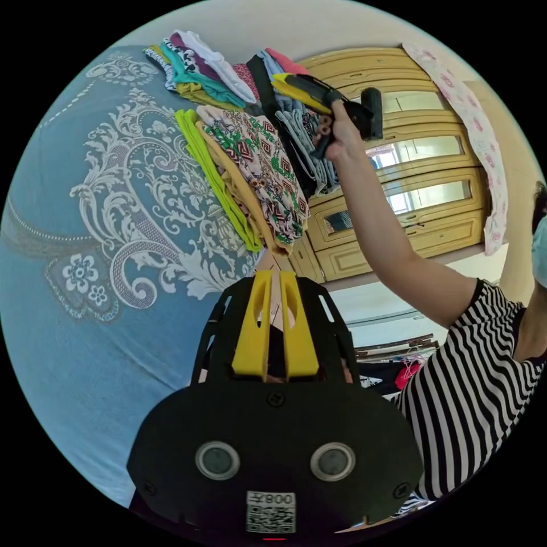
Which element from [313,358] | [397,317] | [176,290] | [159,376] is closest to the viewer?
[313,358]

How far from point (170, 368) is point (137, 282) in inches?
4.27

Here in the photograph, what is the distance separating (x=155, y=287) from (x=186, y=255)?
68mm

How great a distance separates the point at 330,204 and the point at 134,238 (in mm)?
1272

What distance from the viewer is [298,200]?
19.12 inches

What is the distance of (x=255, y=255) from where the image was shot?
0.36m

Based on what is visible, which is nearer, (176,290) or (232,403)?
(232,403)

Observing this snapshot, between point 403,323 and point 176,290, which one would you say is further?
point 403,323

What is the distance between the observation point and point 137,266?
5.77 inches

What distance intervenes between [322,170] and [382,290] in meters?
1.26

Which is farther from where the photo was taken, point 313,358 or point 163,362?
point 163,362

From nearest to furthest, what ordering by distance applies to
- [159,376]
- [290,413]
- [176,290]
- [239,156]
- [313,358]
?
1. [290,413]
2. [313,358]
3. [159,376]
4. [176,290]
5. [239,156]

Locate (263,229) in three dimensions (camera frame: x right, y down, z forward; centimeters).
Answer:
(-2.4, -9.5, 30.7)

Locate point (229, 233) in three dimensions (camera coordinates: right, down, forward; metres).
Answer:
(-0.091, -0.086, 0.300)

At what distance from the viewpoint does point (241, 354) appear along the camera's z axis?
0.07 meters

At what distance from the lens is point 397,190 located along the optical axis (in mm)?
887

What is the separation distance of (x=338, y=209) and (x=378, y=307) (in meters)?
1.07

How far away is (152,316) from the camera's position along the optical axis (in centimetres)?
15.1

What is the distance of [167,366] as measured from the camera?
14.7 centimetres

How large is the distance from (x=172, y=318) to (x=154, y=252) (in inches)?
3.45

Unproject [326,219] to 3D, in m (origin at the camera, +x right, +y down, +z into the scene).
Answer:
(0.411, -0.474, 1.206)

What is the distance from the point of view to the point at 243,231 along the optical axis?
31.6 cm

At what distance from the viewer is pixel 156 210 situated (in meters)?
0.18
